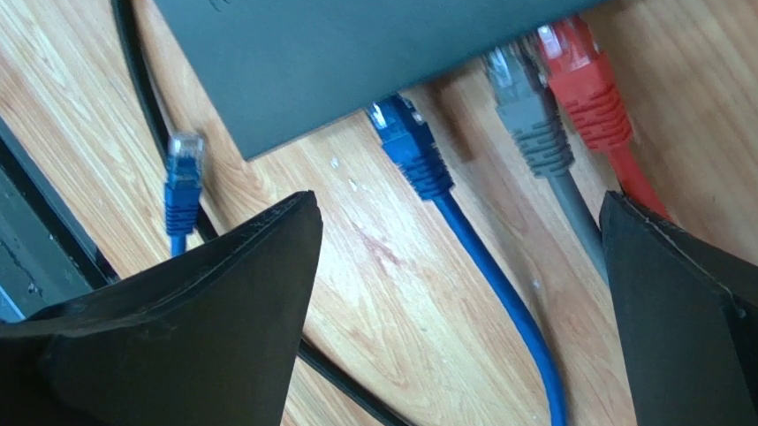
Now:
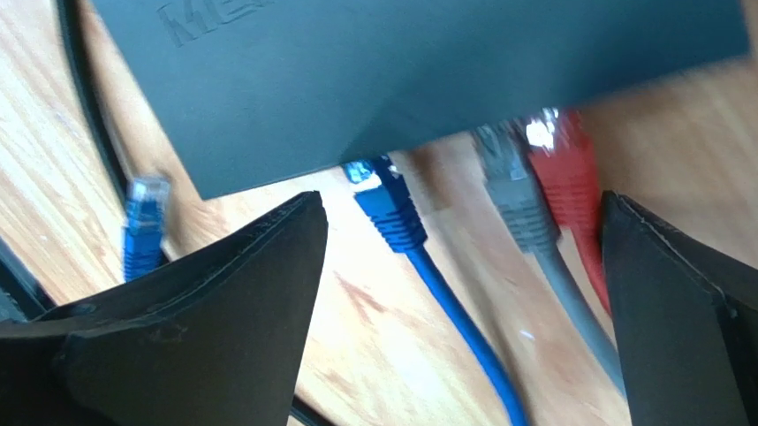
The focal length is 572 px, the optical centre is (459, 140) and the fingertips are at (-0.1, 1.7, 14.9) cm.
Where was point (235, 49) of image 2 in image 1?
[263, 5]
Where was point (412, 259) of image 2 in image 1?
[439, 206]
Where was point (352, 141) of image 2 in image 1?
[371, 81]
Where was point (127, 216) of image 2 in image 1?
[167, 171]
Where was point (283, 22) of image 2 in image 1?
out of view
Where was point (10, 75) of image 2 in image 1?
[70, 45]
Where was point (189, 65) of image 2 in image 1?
[224, 26]
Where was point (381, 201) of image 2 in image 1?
[406, 148]
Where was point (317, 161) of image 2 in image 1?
[341, 107]
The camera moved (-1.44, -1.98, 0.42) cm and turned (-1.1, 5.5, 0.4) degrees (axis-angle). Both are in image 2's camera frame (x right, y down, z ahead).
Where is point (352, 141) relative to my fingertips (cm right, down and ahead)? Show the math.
In image 1: (371, 81)
Lens distortion: small
Without the rotation = (371, 81) rotated by (1.1, -5.5, -0.4) degrees = (313, 69)
Parallax in y = 69 − 141 = -72 px
Pixels from centre = 69 − 140 = -71 px
Depth = (focal length × move down − pixels from centre × move ahead) / parallax = (572 × (-1.98) − (-71) × 0.42) / (-72) = (-1132.56 − (-29.82)) / (-72) = -1102.74 / (-72) = 15.3 cm
Right of the camera = (x − centre x) × depth / focal length = (352 − 459) × 15.3 / 572 = -2.9 cm
Down from the camera = (y − centre y) × depth / focal length = (141 − 140) × 15.3 / 572 = 0.0 cm
Offset = (right, down, depth) − fingertips = (-2.9, 0.0, 15.3) − (-0.1, 1.7, 14.9) = (-2.8, -1.7, 0.4) cm
Between the fingers? no
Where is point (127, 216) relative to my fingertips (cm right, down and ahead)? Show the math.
In image 1: (167, 171)
Lens distortion: small
Without the rotation = (167, 171) rotated by (1.1, -5.5, -0.4) degrees = (95, 164)
Parallax in y = 164 − 216 = -52 px
Pixels from centre = 164 − 140 = 24 px
Depth = (focal length × move down − pixels from centre × move ahead) / parallax = (572 × (-1.98) − 24 × 0.42) / (-52) = (-1132.56 − 10.08) / (-52) = -1142.64 / (-52) = 22.0 cm
Right of the camera ≈ -13.0 cm
Down from the camera ≈ 2.9 cm
Offset = (right, down, depth) − fingertips = (-13.0, 2.9, 22.0) − (-0.1, 1.7, 14.9) = (-12.9, 1.2, 7.1) cm
Between the fingers? no
